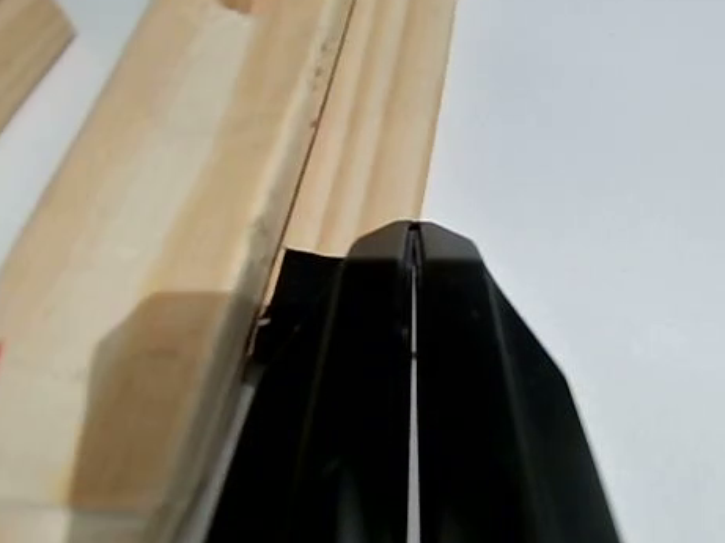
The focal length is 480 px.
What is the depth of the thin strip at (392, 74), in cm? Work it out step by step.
Physical span ~ 2.8 cm
Endpoints: (341, 59), (442, 90)
Apparent span = sqrt((442 - 341)**2 + (90 - 59)**2) = 106 px
Depth = focal length * physical span / apparent span = 480 * 2.8 / 106 = 12.7 cm
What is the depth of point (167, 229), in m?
0.09
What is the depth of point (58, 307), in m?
0.08
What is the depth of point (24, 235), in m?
0.08
